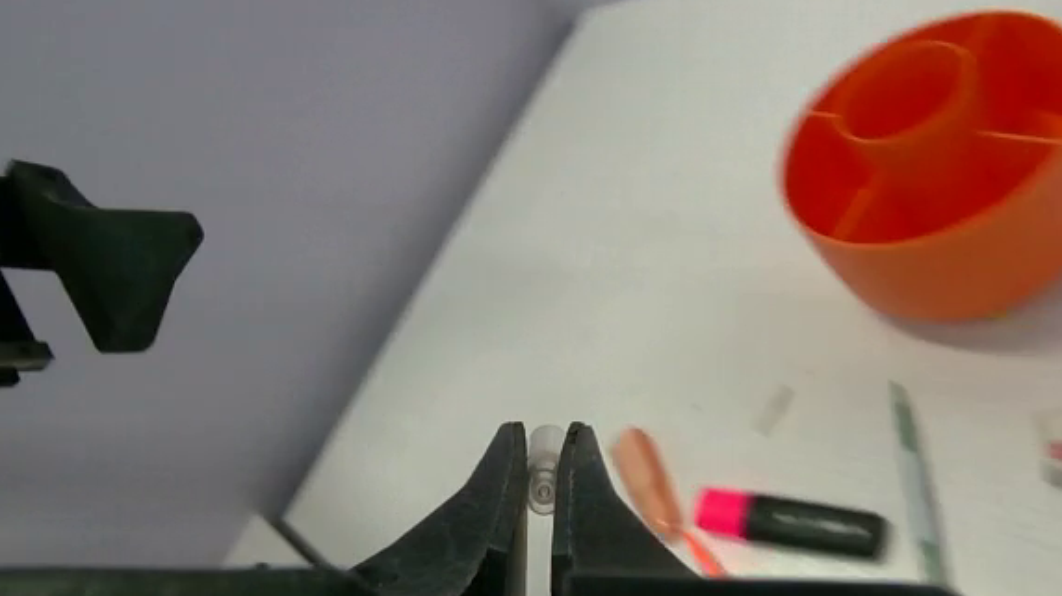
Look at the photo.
Quick check: width of the pink highlighter at 732,513 (inches)? A rough figure will do. Use a full sentence.
=> The pink highlighter at 732,513 is roughly 1 inch across.
The pink highlighter at 732,513 and the round orange container at 945,173: distance (inches)? A rough figure will do. Use a full sentence.
=> The direct distance between the pink highlighter at 732,513 and the round orange container at 945,173 works out to 8 inches.
Estimate the physical length of the pink highlighter at 732,513 from the picture. (Unit: inches) A rough figure will do. Use a full sentence.
=> The true length of the pink highlighter at 732,513, not its pixel size, is 4 inches.
